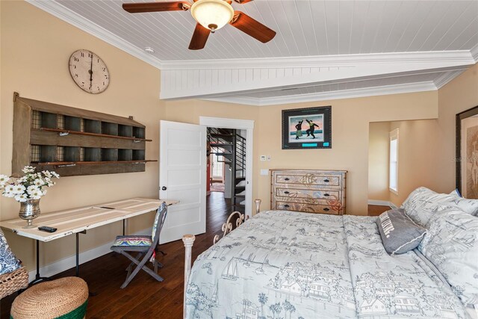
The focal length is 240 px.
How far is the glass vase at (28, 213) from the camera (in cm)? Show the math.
Edge pixels: (29, 199), (29, 227)
Real span ≈ 24.6 cm
Span in pixels = 227 - 199 = 28 px
Distance from the camera = focal length × real span / span in pixels = 240 × 24.6 / 28 = 210.9 cm
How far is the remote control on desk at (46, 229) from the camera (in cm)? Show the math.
Edge pixels: (38, 227), (56, 230)
Real span ≈ 15.8 cm
Span in pixels = √((56 - 38)² + (230 - 227)²) = 18 px
Distance from the camera = focal length × real span / span in pixels = 240 × 15.8 / 18 = 210.7 cm
